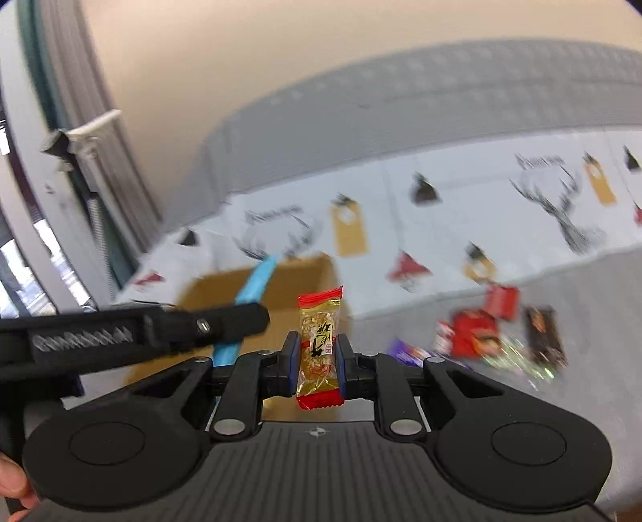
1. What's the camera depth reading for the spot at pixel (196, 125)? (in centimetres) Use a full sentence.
In this image, the depth of the spot at pixel (196, 125) is roughly 86.9 centimetres.
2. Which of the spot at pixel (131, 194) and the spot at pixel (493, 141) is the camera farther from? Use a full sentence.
For the spot at pixel (131, 194) versus the spot at pixel (493, 141), the deeper object is the spot at pixel (131, 194).
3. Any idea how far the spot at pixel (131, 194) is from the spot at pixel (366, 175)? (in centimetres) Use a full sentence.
The straight-line distance between the spot at pixel (131, 194) and the spot at pixel (366, 175) is 87.5 centimetres.
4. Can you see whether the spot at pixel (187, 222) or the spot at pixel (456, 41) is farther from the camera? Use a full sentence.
Of the spot at pixel (187, 222) and the spot at pixel (456, 41), the camera is farther from the spot at pixel (187, 222).
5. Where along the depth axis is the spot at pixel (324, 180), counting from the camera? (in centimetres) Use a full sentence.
The picture puts the spot at pixel (324, 180) at a depth of 62.0 centimetres.
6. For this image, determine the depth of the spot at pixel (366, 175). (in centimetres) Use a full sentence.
The distance between the lens and the spot at pixel (366, 175) is 59.6 centimetres.
